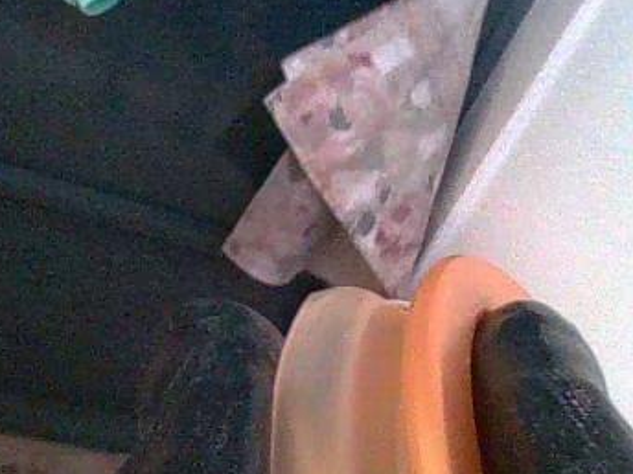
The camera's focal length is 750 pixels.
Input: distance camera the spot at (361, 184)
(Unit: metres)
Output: 0.774
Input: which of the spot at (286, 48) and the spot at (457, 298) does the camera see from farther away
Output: spot at (286, 48)
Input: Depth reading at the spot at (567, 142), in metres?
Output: 0.708
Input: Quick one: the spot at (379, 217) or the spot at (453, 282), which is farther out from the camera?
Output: spot at (379, 217)
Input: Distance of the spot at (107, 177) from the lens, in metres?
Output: 0.845
